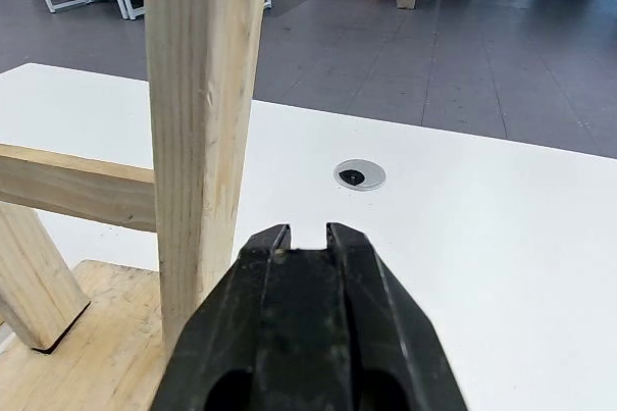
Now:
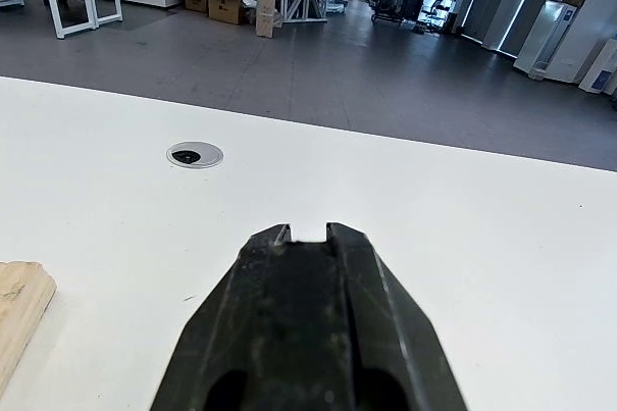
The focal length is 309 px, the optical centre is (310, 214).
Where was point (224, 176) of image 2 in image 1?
[389, 202]
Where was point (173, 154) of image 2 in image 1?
[340, 174]
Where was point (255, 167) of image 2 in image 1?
[420, 192]
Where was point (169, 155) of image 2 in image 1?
[337, 175]
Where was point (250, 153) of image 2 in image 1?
[414, 174]
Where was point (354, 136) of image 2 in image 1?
[539, 152]
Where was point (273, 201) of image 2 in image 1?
[443, 237]
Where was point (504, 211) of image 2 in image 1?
out of view
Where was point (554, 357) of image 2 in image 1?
out of view
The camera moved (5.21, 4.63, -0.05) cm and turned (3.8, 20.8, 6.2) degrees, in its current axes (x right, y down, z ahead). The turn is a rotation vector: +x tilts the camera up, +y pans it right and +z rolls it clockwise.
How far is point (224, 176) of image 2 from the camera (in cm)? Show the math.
Same point in image 1: (389, 202)
Lens distortion: small
With the camera's turn undone = (389, 202) rotated by (-3.8, -20.8, -6.2) degrees = (275, 221)
Disparity in x = 275 − 224 = 51 px
Pixels from centre = 275 − 310 = -35 px
Depth = (focal length × move right − pixels from centre × move ahead) / disparity = (309 × 5.21 − (-35) × (-0.05)) / 51 = (1609.89 − 1.75) / 51 = 1608.14 / 51 = 31.5 cm
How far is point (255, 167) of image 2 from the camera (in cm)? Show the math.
Same point in image 1: (420, 192)
Lens distortion: small
With the camera's turn undone = (420, 192) rotated by (-3.8, -20.8, -6.2) degrees = (302, 208)
Disparity in x = 302 − 255 = 47 px
Pixels from centre = 302 − 310 = -8 px
Depth = (focal length × move right − pixels from centre × move ahead) / disparity = (309 × 5.21 − (-8) × (-0.05)) / 47 = (1609.89 − 0.4) / 47 = 1609.49 / 47 = 34.2 cm
